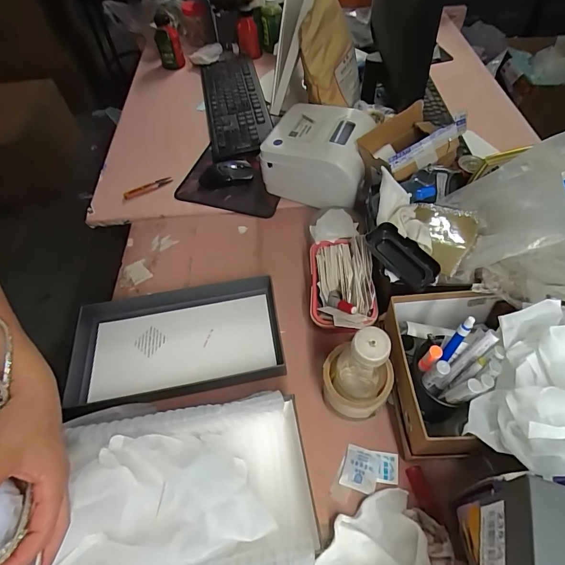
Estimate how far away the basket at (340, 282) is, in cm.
61.8
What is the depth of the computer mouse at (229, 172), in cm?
80.5
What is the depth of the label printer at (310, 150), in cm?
74.4
